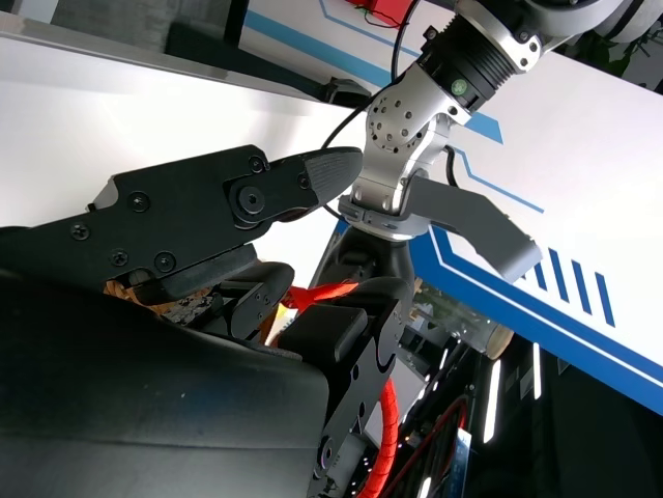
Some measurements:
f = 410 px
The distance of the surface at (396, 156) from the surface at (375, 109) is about 4.4 cm.
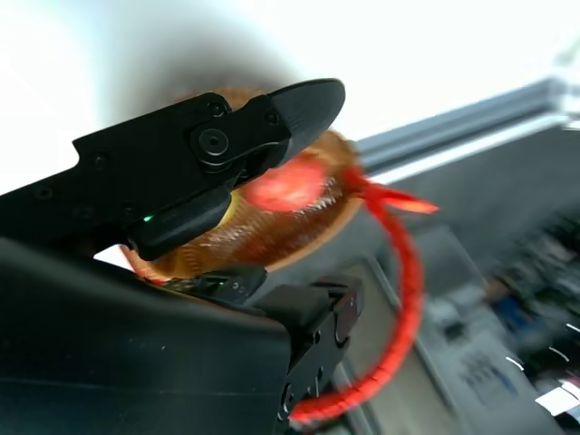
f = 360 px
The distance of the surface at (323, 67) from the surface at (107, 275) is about 29.1 cm.
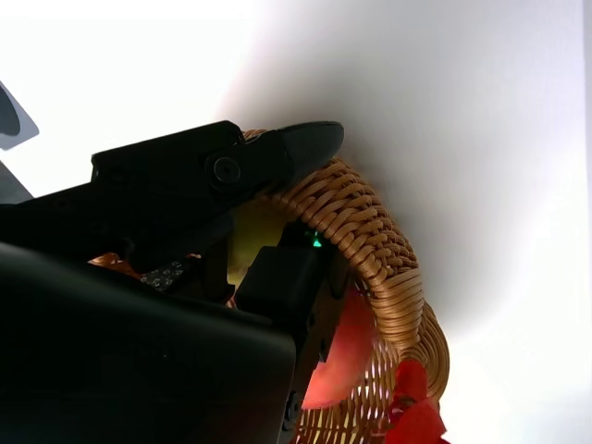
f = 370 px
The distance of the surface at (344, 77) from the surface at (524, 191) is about 9.9 cm.
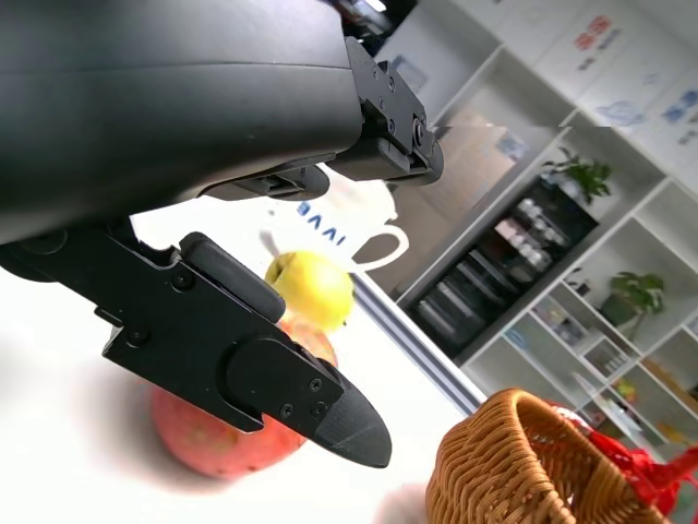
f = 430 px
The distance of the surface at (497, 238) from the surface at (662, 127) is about 124.8 cm.
